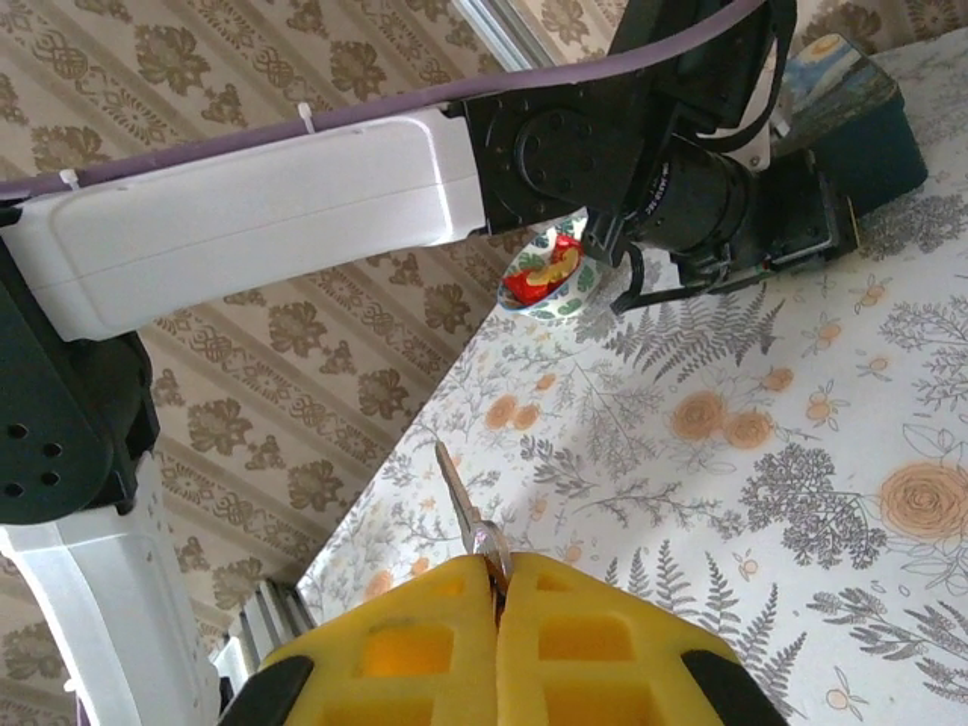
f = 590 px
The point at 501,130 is 25 centimetres above the table.
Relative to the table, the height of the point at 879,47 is 0 centimetres.
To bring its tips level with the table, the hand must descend 25 centimetres.
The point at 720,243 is 12 centimetres above the table.
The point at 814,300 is 0 centimetres above the table.
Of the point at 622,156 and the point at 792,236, the point at 792,236 is lower.
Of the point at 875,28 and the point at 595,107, the point at 875,28 is lower.
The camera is 32 centimetres above the table.
